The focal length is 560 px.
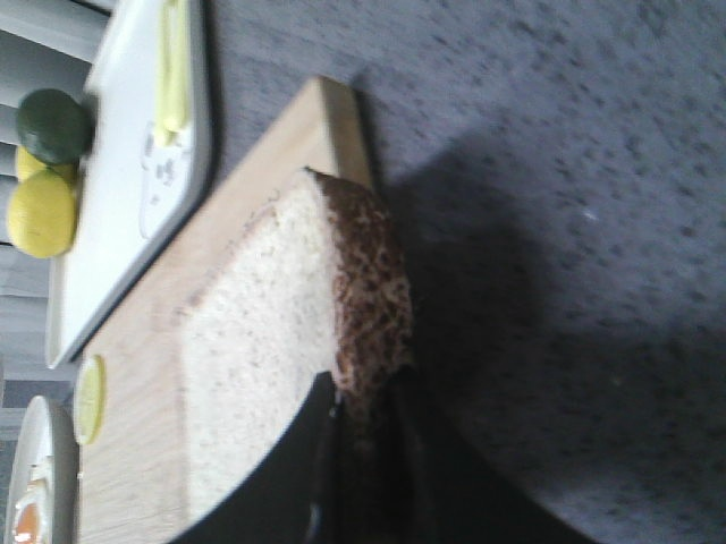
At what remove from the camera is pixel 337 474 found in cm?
7.6

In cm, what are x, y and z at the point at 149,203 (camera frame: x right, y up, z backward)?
(-14.8, 3.9, -39.6)

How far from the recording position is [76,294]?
529mm

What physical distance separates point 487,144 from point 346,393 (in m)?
0.090

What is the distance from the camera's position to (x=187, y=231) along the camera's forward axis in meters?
0.288

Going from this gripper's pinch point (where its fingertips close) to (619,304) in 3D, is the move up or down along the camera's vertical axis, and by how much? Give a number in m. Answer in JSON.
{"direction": "up", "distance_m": 0.022}

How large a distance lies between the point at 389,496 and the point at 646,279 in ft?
0.258

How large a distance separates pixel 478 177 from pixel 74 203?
53.2 cm

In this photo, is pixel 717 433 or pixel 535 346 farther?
pixel 535 346

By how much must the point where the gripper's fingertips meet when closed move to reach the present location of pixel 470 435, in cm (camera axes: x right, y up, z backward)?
(2.6, -1.4, -3.1)

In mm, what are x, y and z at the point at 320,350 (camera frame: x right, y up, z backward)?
(-10, -23, -141)

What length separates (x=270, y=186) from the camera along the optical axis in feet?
0.729

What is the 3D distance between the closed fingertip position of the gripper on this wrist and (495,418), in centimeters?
4.2

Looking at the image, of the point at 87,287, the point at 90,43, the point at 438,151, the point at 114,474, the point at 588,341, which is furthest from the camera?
the point at 90,43

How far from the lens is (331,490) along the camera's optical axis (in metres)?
0.075

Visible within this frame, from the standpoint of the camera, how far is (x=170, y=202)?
361 millimetres

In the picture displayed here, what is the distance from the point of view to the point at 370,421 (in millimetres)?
95

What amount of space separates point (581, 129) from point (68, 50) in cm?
63.5

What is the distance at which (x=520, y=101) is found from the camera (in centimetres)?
15.1

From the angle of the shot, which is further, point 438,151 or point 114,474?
point 114,474

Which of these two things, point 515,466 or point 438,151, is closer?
point 515,466

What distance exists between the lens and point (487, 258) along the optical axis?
5.99 inches

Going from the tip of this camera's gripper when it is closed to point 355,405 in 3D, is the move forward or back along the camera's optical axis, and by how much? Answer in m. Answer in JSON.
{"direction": "back", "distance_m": 0.020}

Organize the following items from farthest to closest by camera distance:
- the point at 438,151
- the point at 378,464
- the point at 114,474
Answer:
the point at 114,474 → the point at 438,151 → the point at 378,464

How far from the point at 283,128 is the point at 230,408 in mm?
107

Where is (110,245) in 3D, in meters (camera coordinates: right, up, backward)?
(-0.204, 0.011, -0.460)

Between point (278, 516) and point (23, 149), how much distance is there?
2.130 feet
